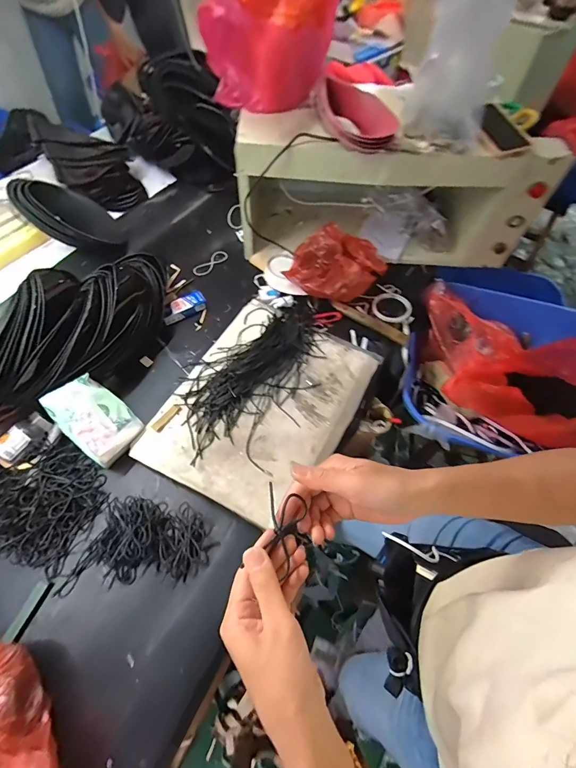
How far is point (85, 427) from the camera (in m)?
0.570
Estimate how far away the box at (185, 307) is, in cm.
80.5
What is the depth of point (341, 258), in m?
0.780
